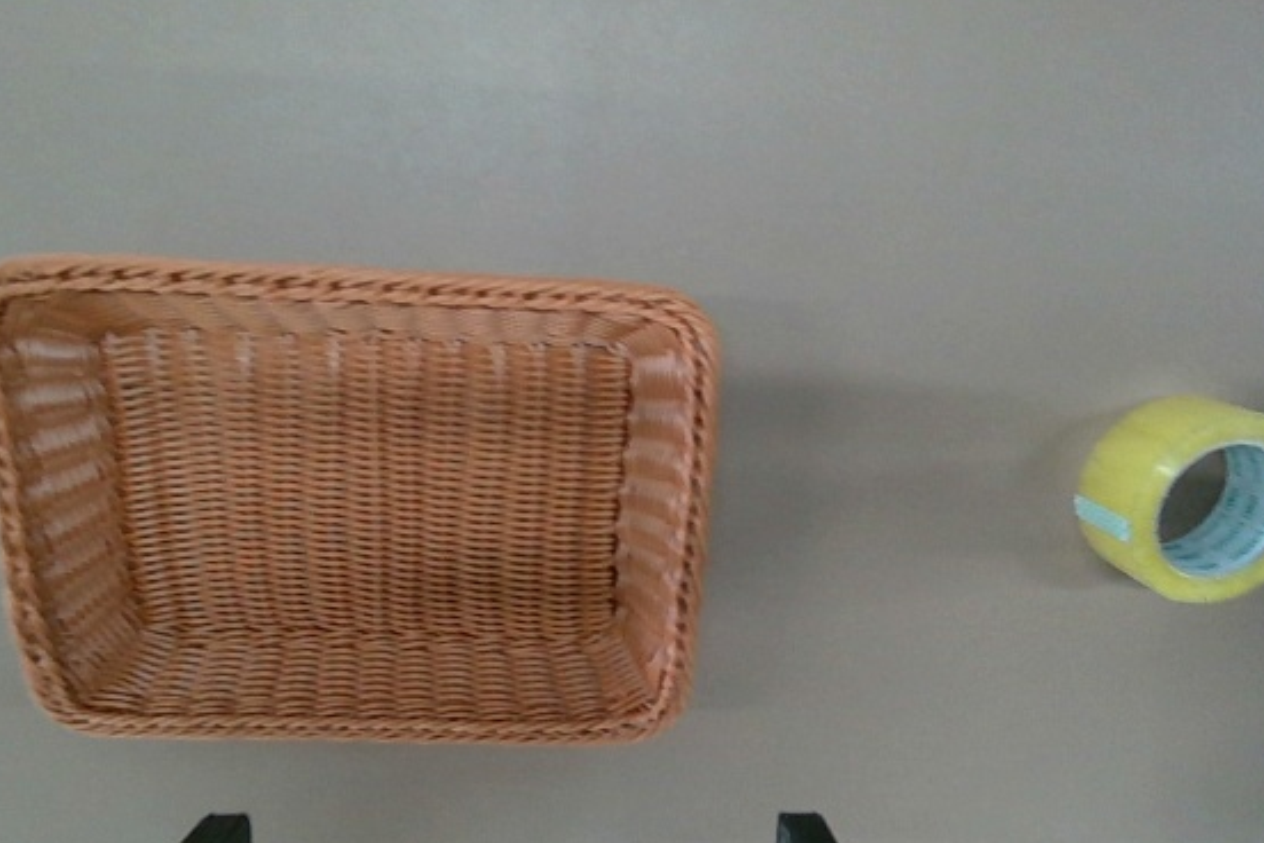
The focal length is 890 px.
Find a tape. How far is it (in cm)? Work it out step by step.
Position in the image: (1152, 454)
Opposite edges: (1186, 397), (1186, 601)
Size in pixels = 601 - 397 = 204 px
Actual size ≈ 11.3 cm
Distance from the camera = focal length * actual size / size in pixels = 890 * 11.3 / 204 = 49.3 cm
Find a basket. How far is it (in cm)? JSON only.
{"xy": [694, 511], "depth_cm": 43.1}
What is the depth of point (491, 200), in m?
0.439
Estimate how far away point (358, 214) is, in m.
0.437
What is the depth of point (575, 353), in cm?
46.0
